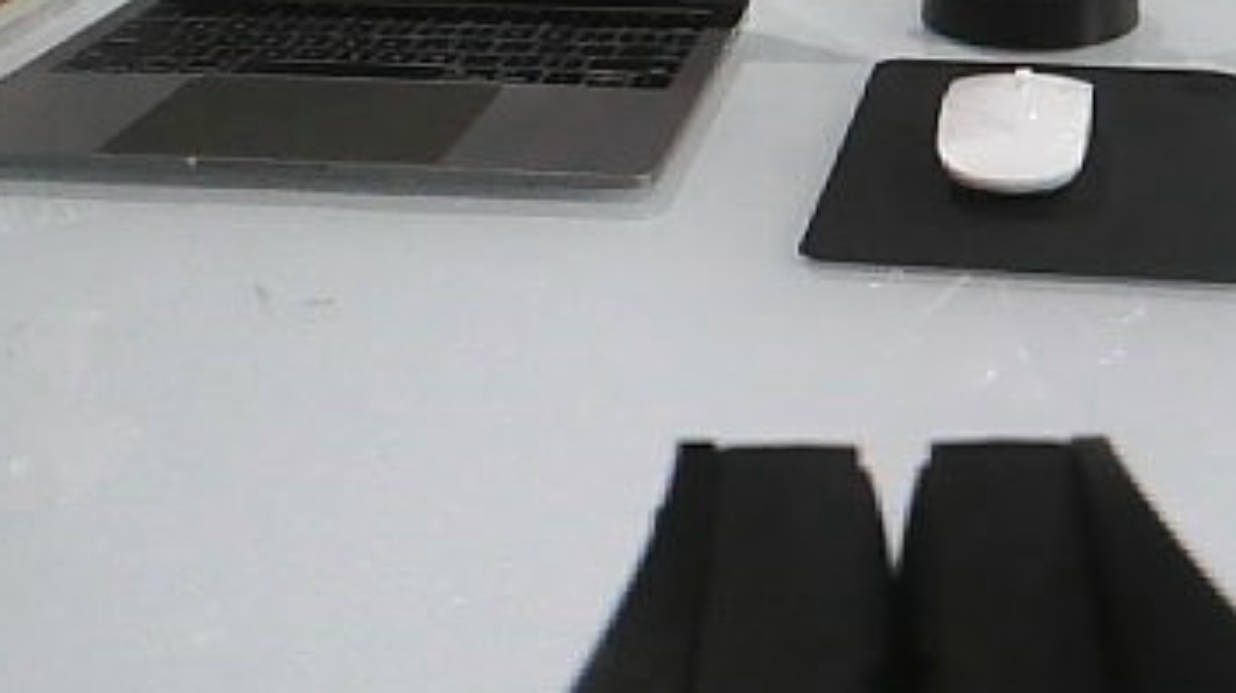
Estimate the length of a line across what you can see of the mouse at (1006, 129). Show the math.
Real size ≈ 5.6 cm
Edge pixels: (941, 122), (1088, 139)
Size in the image = sqrt((1088 - 941)^2 + (139 - 122)^2) = 148 px
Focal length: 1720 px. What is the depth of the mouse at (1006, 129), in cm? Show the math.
Distance from the camera = focal length * real size / size in the image = 1720 * 5.6 / 148 = 65.1 cm
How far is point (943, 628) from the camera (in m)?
0.097
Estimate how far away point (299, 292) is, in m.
0.583
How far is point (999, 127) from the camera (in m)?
0.654
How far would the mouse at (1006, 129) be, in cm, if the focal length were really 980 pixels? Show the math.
Distance from the camera = focal length * real size / size in the image = 980 * 5.6 / 148 = 37.1 cm
